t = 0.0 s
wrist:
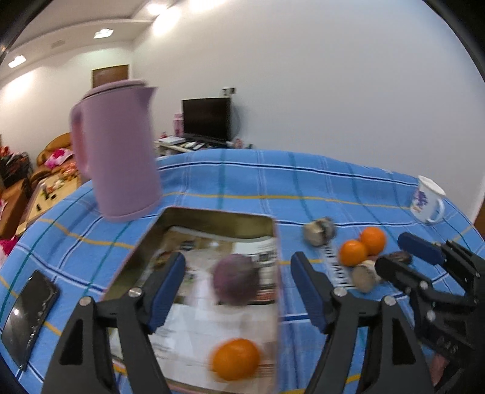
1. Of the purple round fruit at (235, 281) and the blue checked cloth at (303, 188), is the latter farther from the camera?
Yes.
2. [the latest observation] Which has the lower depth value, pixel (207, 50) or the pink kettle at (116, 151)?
The pink kettle at (116, 151).
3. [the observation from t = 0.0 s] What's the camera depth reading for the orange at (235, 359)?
0.100 meters.
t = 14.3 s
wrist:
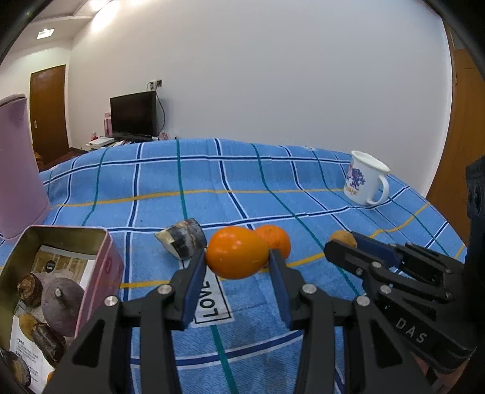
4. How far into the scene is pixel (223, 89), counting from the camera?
1.219 meters.
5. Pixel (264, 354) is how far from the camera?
0.112 meters.
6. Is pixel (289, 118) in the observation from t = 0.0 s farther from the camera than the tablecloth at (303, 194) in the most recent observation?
Yes.
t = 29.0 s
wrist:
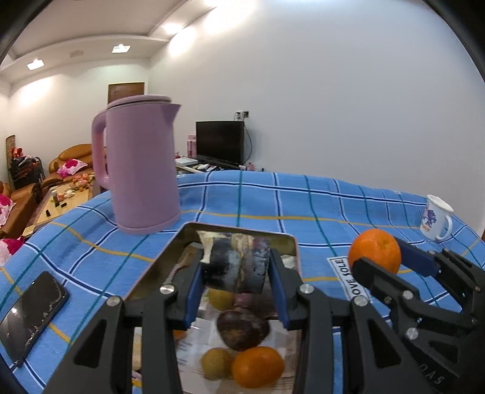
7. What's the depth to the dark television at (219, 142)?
1.924 meters.
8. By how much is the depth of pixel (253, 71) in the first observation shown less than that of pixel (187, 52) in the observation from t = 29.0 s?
0.704 meters.
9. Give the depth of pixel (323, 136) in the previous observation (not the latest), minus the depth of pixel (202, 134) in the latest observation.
-0.959 meters.
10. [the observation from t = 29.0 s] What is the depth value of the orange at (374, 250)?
0.101 meters.
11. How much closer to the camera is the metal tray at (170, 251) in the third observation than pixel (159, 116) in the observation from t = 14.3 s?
1.302 meters.
